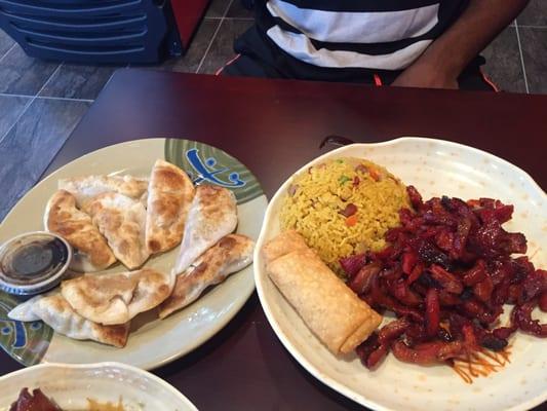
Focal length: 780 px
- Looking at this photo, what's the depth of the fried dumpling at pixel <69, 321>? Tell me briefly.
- 24.8 inches from the camera.
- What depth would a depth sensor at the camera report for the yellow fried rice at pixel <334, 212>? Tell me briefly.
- 25.8 inches, roughly.
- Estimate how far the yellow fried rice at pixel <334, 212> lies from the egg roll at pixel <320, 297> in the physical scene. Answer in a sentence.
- They're about 3.5 inches apart.
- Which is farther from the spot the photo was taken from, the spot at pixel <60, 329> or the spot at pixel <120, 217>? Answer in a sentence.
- The spot at pixel <120, 217> is more distant.
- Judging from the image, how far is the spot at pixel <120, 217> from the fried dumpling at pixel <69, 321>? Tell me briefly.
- Approximately 5.1 inches.
